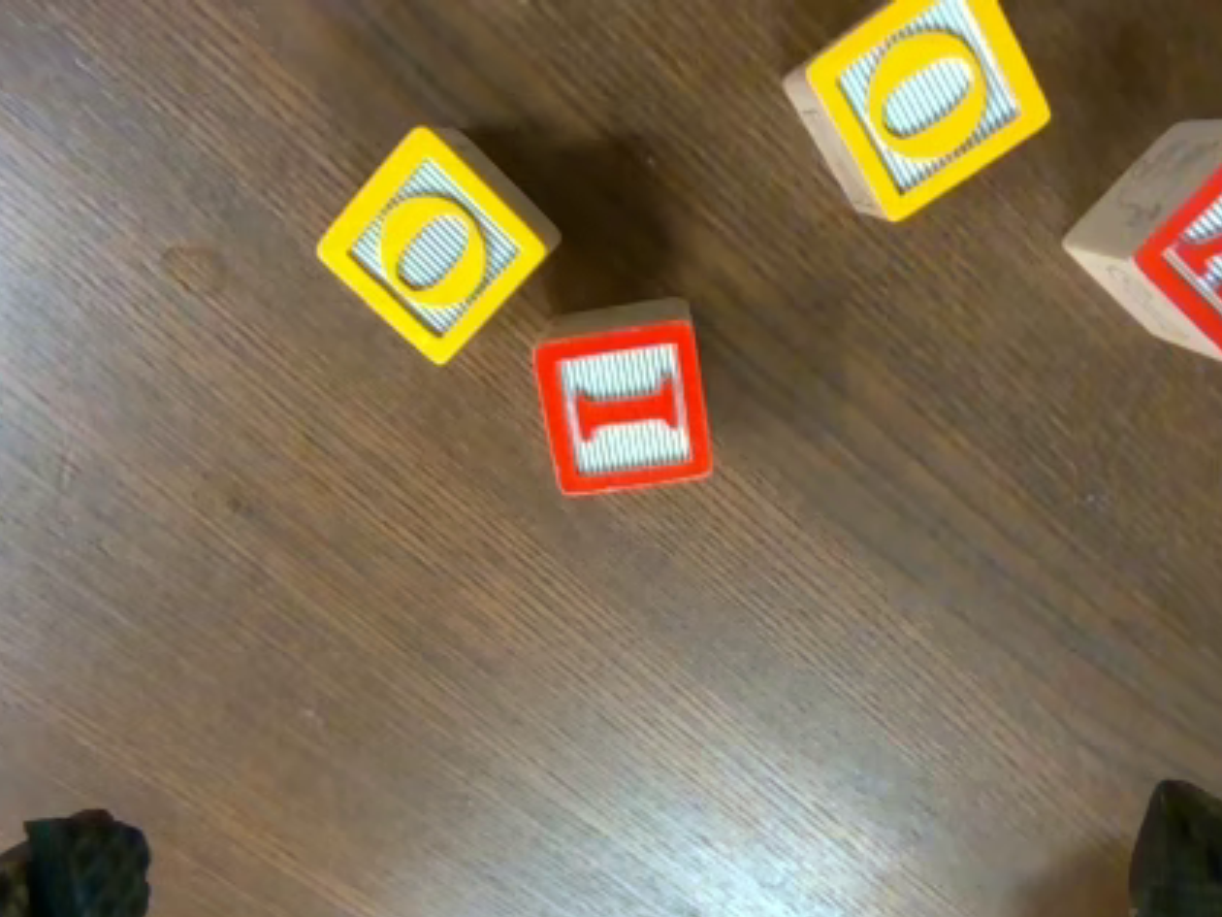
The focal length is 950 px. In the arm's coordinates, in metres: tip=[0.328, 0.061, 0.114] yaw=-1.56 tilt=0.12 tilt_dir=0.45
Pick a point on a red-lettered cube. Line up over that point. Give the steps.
Red-lettered cube: pixel (618, 353)
Going straight down, the gripper lands at: (636, 488)
Gap right in the image ~ -0.004 m
Gap up in the image ~ 0.036 m
Image right, in the arm's axes = (cos(yaw), sin(yaw)) = (cos(-1.56), sin(-1.56)) = (0.011, -1.000)
Image up, in the arm's axes = (-sin(yaw), cos(yaw)) = (1.000, 0.011)
Move = gap right * image right + gap up * image up = -0.004 * (0.011, -1.000) + 0.036 * (1.000, 0.011) = (0.036, 0.004) m
New position = tip + move = (0.328, 0.061) + (0.036, 0.004) = (0.364, 0.065) m
Length of the move = sqrt(0.036**2 + 0.004**2) = 0.036 m
Lined up before moving (within 0.02 m)? 0.036 >= 0.02, so no
